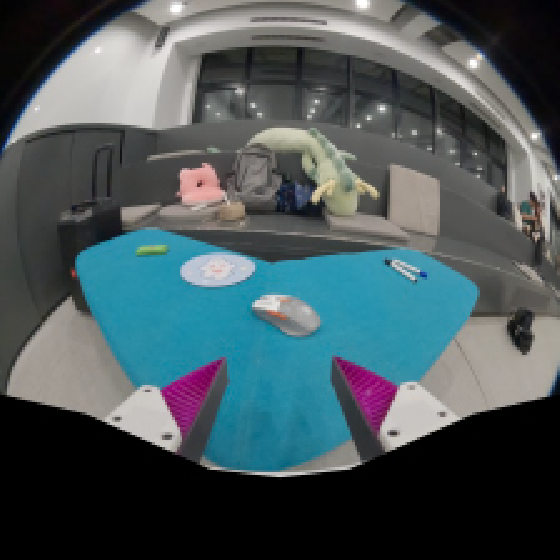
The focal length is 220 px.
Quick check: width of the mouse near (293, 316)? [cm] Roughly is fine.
6 cm

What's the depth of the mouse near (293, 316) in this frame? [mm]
353 mm

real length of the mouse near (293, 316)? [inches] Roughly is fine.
4 in

